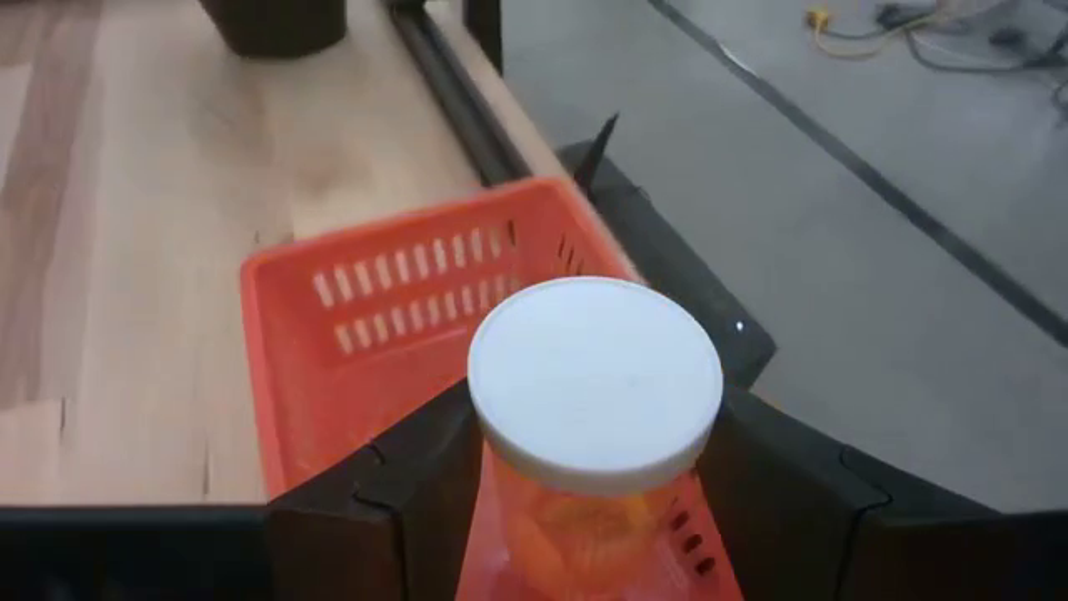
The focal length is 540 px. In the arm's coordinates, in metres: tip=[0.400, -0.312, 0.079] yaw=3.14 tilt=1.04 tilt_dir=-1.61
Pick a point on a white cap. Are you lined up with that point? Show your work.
White cap: at (594, 374)
Going straight down, the gripper lands at: (587, 396)
Gap right in the picture ≈ -0.002 m
Gap up in the picture ≈ -0.007 m (as if seen from straight overhead; perspective puts the point's pixel above the landing spot)
Picture right, in the arm's axes = (cos(yaw), sin(yaw)) = (cos(3.14), sin(3.14)) = (-1.000, 0.002)
Picture up, in the arm's axes = (-sin(yaw), cos(yaw)) = (-0.002, -1.000)
Move = gap right * picture right + gap up * picture up = -0.002 * (-1.000, 0.002) + (-0.007) * (-0.002, -1.000) = (0.002, 0.007) m
Target = tip + move = (0.400, -0.312) + (0.002, 0.007) = (0.402, -0.305) m
Distance to move = sqrt(0.002^2 + 0.007^2) = 0.007 m
Lined up (within 0.02 m)? 0.007 < 0.02, so yes
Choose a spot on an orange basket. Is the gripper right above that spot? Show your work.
Orange basket: at (369, 299)
Going straight down, the gripper lands at: (587, 396)
Gap right in the picture ≈ -0.066 m
Gap up in the picture ≈ 0.069 m
Picture right, in the arm's axes = (cos(yaw), sin(yaw)) = (cos(3.14), sin(3.14)) = (-1.000, 0.002)
Picture up, in the arm's axes = (-sin(yaw), cos(yaw)) = (-0.002, -1.000)
Move = gap right * picture right + gap up * picture up = -0.066 * (-1.000, 0.002) + 0.069 * (-0.002, -1.000) = (0.066, -0.069) m
Target = tip + move = (0.400, -0.312) + (0.066, -0.069) = (0.466, -0.381) m
Distance to move = sqrt(0.066^2 + (-0.069)^2) = 0.095 m
Lined up (within 0.02 m)? 0.095 >= 0.02, so no
